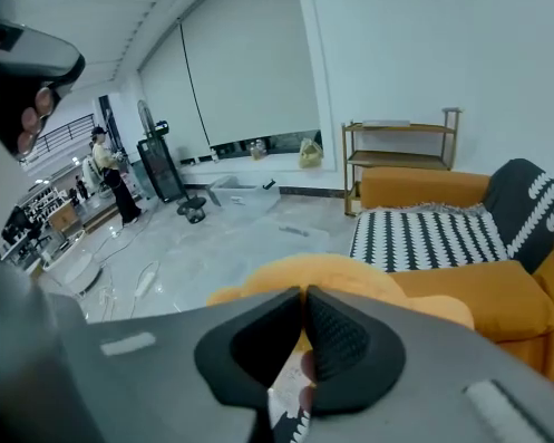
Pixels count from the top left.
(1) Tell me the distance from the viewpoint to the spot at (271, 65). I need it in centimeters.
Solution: 116.3
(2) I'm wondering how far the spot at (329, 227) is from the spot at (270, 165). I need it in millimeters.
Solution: 917
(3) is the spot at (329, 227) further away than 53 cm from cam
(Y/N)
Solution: Y
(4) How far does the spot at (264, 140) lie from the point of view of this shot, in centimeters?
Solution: 184.4
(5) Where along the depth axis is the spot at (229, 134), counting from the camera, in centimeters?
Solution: 191.9
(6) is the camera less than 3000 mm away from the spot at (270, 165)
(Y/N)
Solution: Y
